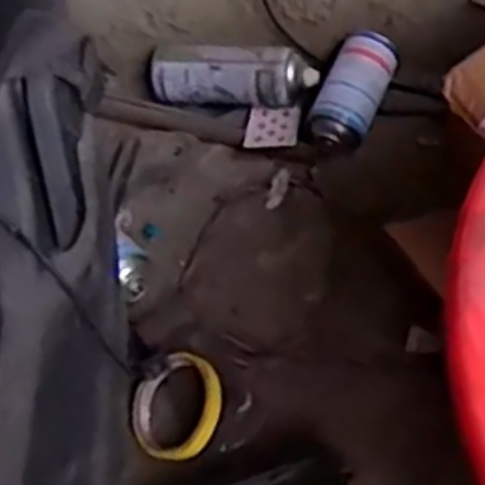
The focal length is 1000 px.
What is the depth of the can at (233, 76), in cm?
117.6
